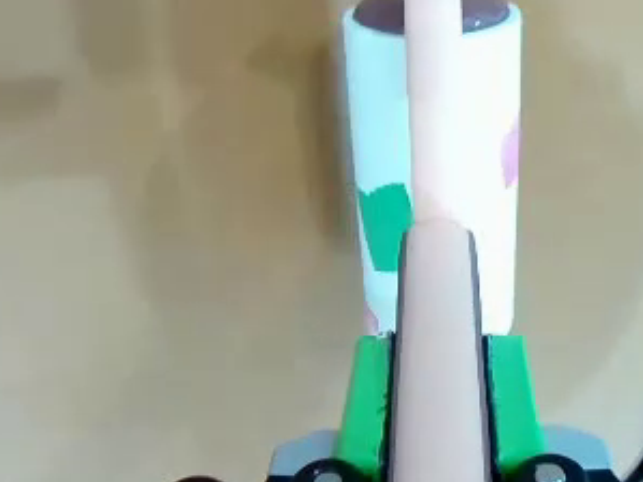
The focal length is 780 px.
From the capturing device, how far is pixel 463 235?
14.7cm

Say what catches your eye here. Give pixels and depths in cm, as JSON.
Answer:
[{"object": "white roller", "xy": [433, 132], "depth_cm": 14.4}]

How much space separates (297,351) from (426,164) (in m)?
0.13

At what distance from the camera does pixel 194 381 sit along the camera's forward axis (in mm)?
238

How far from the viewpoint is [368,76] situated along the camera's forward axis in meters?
0.16

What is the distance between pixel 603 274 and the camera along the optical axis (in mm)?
380

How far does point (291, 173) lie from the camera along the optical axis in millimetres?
228

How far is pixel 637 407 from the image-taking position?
487 millimetres

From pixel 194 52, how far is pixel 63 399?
0.10 m

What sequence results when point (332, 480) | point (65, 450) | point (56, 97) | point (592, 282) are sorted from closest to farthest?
point (332, 480), point (56, 97), point (65, 450), point (592, 282)

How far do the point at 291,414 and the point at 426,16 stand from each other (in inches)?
6.72

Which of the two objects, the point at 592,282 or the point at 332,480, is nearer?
the point at 332,480

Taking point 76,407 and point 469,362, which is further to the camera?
point 76,407

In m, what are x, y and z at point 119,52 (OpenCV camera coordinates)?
(-0.050, -0.045, 0.183)

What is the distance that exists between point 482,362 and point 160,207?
0.357 ft

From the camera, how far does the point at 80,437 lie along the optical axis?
0.22 metres

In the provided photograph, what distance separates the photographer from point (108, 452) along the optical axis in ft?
0.75

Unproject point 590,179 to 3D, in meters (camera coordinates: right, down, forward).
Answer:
(0.121, -0.027, 0.338)
